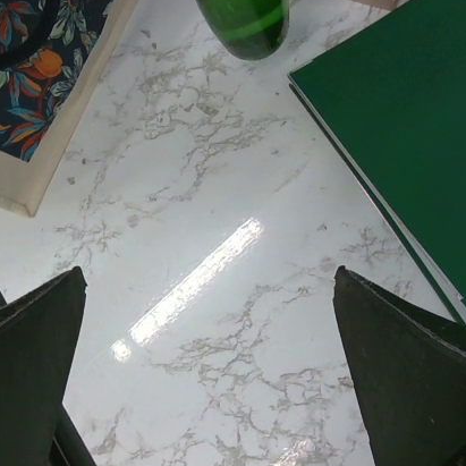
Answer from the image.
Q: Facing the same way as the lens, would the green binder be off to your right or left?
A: Right.
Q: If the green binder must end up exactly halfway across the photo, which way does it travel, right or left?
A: Left.
